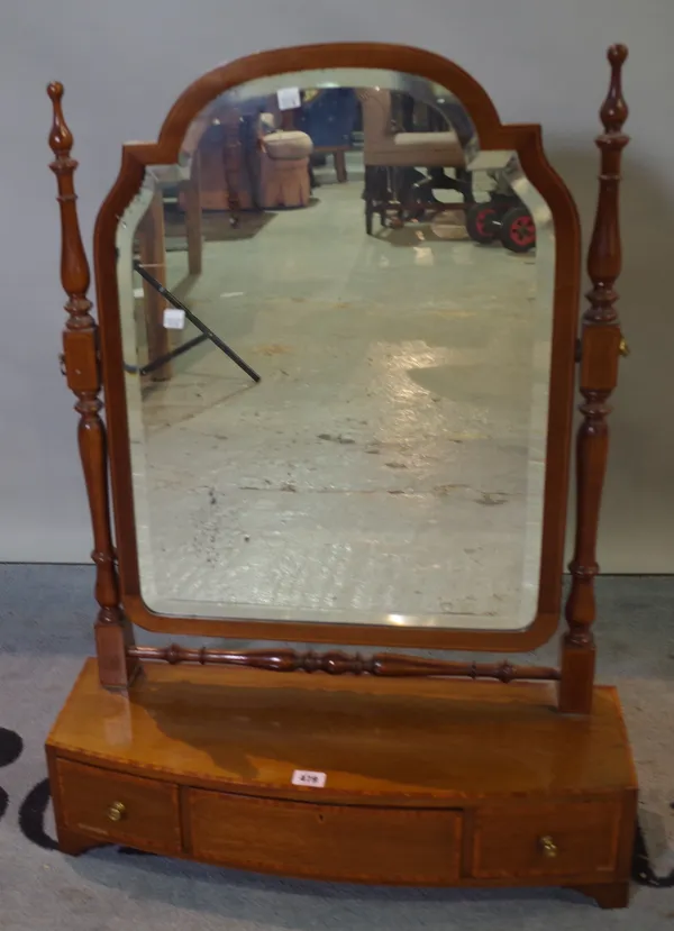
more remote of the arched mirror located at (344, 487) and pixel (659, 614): Pixel (659, 614)
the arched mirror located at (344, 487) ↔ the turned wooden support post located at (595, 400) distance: 0.27 meters
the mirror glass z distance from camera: 1.36 meters
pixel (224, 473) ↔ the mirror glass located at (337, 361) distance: 0.16 meters
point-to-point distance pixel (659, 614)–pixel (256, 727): 0.57 meters
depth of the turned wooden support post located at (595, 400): 1.26 meters
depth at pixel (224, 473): 1.41 meters
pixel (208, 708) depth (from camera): 1.37 meters
